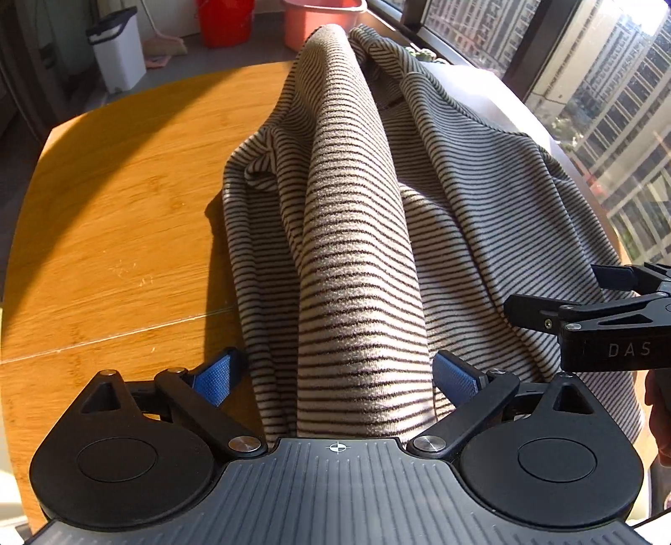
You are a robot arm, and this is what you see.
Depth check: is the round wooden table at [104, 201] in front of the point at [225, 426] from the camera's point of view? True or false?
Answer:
False.
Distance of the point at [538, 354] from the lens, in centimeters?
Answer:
17.7 centimeters.
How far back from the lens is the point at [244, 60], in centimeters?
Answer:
113.8 centimeters.
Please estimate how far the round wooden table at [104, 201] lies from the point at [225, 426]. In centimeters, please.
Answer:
21.7 centimeters.
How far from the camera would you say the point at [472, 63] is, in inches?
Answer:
36.6 inches.
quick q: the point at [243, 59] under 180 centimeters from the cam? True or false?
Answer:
True.
